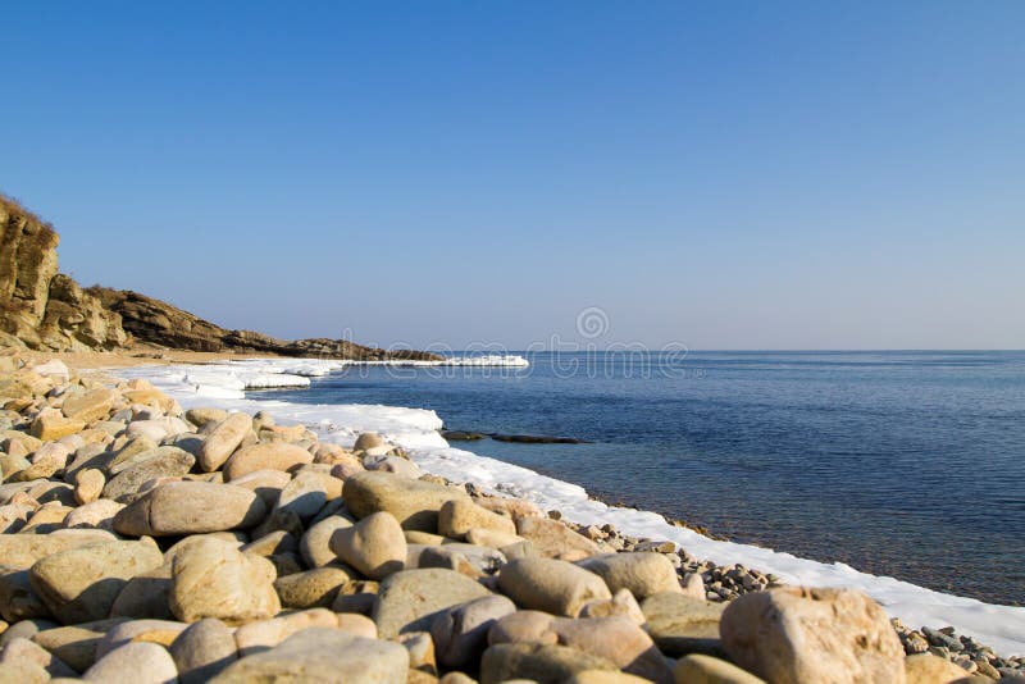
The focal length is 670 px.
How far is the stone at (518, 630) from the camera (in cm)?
354.1
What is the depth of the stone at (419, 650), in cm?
350.2
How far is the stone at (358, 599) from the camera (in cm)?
420.7
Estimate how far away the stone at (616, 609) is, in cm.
390.0
